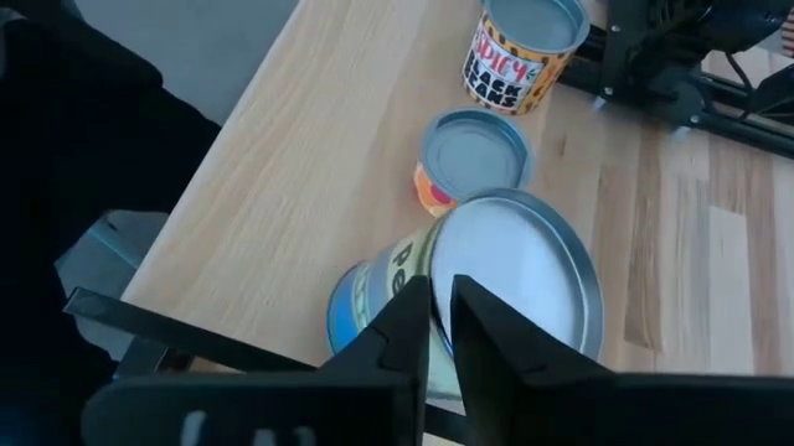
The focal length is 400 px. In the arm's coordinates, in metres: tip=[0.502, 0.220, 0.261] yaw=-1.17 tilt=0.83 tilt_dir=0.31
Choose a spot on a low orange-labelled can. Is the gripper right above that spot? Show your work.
Low orange-labelled can: at (470, 155)
Where the gripper would land: (405, 356)
Error right in the picture ≈ 0.034 m
Error up in the picture ≈ 0.103 m
Picture right, in the arm's axes = (cos(yaw), sin(yaw)) = (cos(-1.17), sin(-1.17)) = (0.390, -0.921)
Picture up, in the arm's axes = (-sin(yaw), cos(yaw)) = (0.921, 0.390)
Move = error right × picture right + error up × picture up = 0.034 × (0.390, -0.921) + 0.103 × (0.921, 0.390) = (0.108, 0.009) m
Target = tip + move = (0.502, 0.220) + (0.108, 0.009) = (0.610, 0.229) m
Length of the move = √(0.108² + 0.009²) = 0.108 m
Lined up (within 0.02 m)? 0.108 ≥ 0.02, so no
